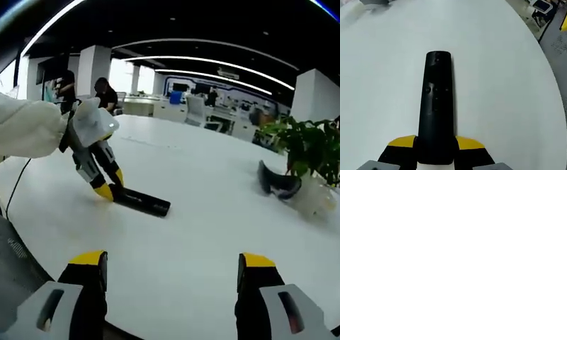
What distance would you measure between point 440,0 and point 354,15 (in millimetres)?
376

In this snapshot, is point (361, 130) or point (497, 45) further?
point (497, 45)

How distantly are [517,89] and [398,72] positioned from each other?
19.1 centimetres

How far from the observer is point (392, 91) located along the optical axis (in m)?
0.156

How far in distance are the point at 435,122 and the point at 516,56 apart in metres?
0.187

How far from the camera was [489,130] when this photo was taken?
138 millimetres

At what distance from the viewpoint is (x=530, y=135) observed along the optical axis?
13.3 cm

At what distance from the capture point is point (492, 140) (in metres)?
0.132

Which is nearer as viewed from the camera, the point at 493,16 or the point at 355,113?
the point at 355,113

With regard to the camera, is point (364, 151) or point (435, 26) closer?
point (364, 151)

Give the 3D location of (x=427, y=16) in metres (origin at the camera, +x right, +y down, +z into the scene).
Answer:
(-0.059, -0.173, 0.255)

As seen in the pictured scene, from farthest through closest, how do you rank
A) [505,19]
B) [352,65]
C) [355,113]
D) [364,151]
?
1. [505,19]
2. [352,65]
3. [355,113]
4. [364,151]

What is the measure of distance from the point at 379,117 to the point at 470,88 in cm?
13.4

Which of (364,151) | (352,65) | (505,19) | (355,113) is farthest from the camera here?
(505,19)

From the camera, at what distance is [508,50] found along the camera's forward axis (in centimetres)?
20.6

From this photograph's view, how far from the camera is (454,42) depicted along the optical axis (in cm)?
20.8

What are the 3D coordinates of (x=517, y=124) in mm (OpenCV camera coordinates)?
(91, 55, 141)

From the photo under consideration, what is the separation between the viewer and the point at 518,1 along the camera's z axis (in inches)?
83.93

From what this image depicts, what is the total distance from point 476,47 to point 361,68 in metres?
0.222

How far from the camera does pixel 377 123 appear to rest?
0.432 feet

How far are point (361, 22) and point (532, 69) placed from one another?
488mm

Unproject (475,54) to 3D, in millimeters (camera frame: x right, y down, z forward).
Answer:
(39, -51, 195)

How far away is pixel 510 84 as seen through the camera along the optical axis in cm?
17.1
